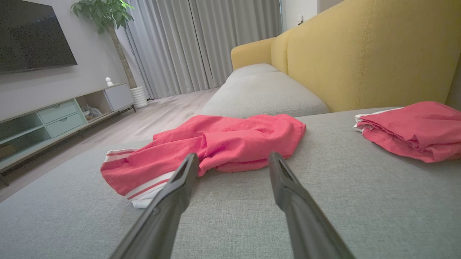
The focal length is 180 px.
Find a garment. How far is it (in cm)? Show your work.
Position in the image: (216, 144)
Endpoints: (100, 172), (304, 124)
Span in pixels = sqrt((304 - 100)^2 + (172 - 124)^2) = 210 px
Physical span ≈ 33.9 cm
Distance = focal length * physical span / span in pixels = 180 * 33.9 / 210 = 29.1 cm
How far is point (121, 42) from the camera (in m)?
3.325
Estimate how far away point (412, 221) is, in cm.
17.1
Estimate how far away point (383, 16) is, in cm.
45.6
